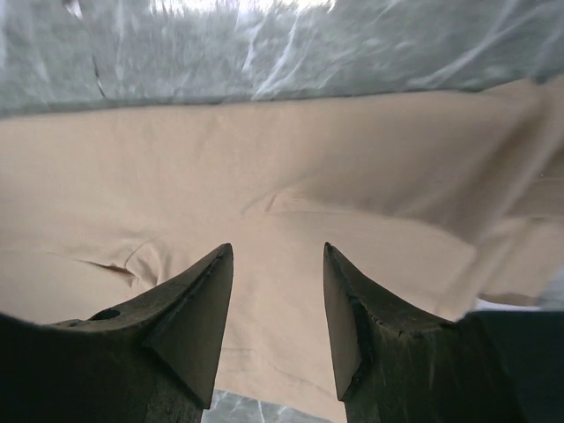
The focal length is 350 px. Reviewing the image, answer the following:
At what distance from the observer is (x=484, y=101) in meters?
0.145

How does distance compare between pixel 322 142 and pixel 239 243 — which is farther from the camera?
pixel 239 243

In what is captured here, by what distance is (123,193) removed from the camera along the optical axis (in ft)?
0.712

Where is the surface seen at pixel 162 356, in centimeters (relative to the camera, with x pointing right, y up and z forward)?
(-2.5, -2.9, 6.9)

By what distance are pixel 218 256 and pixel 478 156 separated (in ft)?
0.401

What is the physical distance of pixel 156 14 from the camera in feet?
0.544

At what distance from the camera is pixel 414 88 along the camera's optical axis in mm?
150

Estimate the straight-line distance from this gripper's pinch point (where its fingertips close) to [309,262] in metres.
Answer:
0.064

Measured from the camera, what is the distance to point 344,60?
0.153 meters

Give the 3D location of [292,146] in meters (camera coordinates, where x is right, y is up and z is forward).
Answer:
(0.002, 0.032, 0.175)

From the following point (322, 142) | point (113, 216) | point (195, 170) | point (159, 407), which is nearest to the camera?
point (159, 407)

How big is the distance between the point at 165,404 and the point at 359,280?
0.059 metres

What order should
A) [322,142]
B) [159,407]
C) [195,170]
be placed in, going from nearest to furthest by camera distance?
[159,407] < [322,142] < [195,170]

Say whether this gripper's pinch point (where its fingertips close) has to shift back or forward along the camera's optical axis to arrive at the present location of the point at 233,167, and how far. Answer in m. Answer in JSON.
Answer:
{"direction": "forward", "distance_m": 0.038}

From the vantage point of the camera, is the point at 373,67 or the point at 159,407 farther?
the point at 373,67

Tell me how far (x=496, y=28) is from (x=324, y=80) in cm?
7.0

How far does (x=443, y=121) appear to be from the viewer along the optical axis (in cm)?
15.2

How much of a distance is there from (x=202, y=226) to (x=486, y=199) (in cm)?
15.6

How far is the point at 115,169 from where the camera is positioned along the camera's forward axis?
0.210m

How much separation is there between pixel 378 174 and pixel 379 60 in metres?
0.053

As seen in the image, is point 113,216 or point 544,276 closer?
point 544,276

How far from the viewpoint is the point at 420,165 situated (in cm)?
16.5

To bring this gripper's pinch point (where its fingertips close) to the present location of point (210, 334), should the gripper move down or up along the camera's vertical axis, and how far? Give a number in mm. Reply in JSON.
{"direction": "down", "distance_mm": 21}

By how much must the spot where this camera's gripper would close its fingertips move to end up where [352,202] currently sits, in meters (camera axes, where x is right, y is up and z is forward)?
(0.039, 0.022, 0.034)

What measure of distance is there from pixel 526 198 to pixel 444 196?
0.035 metres

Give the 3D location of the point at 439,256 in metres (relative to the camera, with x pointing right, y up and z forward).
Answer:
(0.081, -0.025, 0.185)

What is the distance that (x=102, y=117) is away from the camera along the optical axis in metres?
0.196
